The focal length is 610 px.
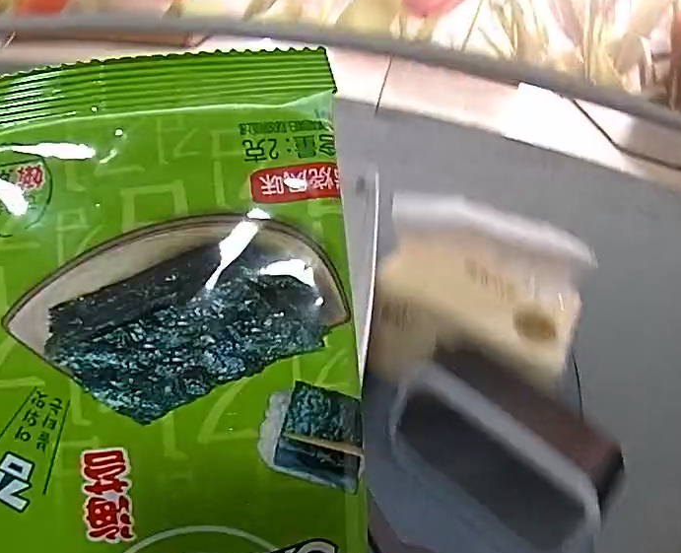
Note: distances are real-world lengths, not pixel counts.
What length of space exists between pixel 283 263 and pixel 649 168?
542mm

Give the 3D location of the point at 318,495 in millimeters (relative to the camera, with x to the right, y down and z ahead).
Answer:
(-2, 35, 93)

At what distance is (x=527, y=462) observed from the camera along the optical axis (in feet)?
0.967

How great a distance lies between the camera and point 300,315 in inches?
3.88

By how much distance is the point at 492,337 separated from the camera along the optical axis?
1.164 feet

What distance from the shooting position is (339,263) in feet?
0.334

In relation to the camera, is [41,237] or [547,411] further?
[547,411]

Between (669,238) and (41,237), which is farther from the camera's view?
(669,238)

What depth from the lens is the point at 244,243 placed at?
99 mm

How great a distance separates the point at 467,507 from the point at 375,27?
1.206 feet

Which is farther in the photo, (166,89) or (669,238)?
(669,238)

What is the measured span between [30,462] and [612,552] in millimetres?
862

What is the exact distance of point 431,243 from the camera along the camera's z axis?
37.5cm

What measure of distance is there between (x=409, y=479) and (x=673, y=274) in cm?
36.3

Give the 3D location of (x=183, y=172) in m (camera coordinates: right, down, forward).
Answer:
(-0.026, -0.018, 0.099)

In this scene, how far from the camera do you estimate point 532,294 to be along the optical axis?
37.9 cm

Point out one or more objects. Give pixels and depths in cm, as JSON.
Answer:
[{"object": "bright green seaweed packet", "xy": [152, 403], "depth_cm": 9.1}, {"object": "pale box", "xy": [487, 285], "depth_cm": 38.1}, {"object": "dark tray", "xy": [516, 443], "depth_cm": 29.9}]

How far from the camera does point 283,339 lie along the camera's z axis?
3.82 inches
